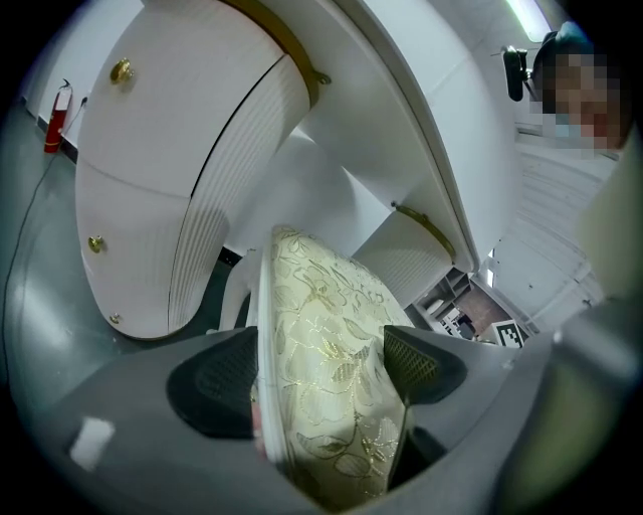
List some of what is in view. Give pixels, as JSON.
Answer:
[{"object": "ribbed white table pedestals", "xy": [216, 221]}]

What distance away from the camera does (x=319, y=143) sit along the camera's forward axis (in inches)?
17.31

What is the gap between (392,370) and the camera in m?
0.072
